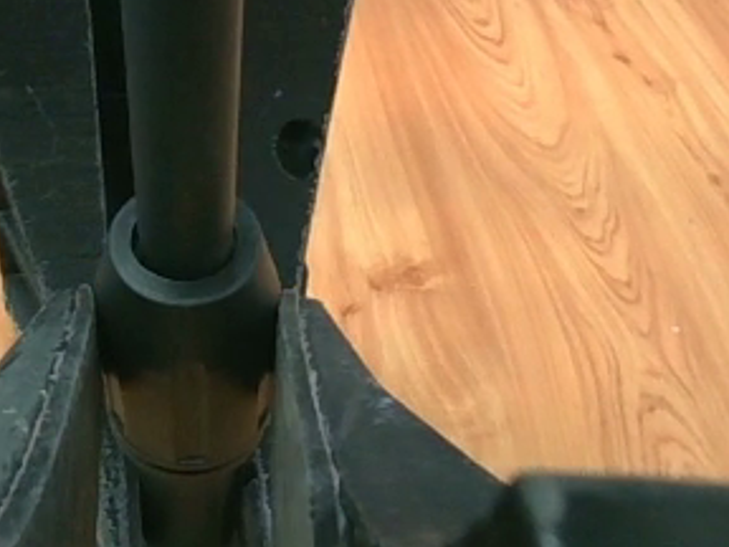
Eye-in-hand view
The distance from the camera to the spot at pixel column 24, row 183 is 162 millimetres.
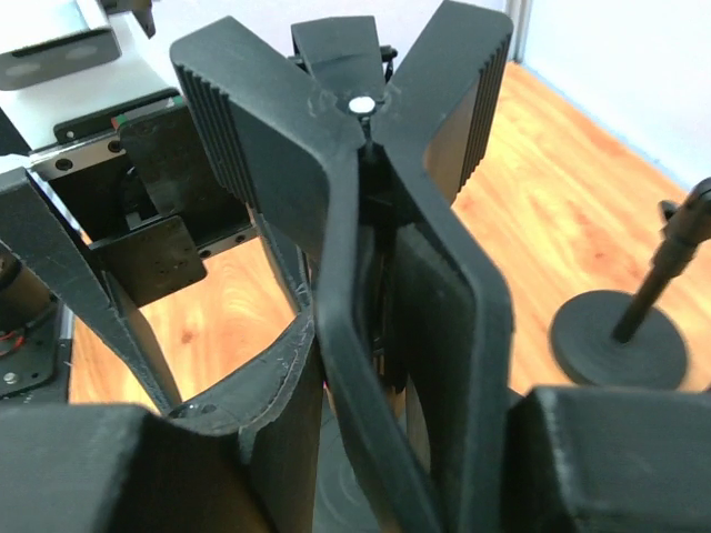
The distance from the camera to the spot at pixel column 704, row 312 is 443 millimetres.
